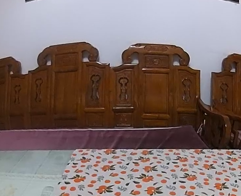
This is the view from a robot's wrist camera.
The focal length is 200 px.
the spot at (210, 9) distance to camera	1.49 m.
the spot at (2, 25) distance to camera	1.63 m.
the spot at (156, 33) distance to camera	1.56 m.
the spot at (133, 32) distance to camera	1.57 m.
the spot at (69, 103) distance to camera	1.60 m.
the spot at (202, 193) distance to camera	0.58 m.
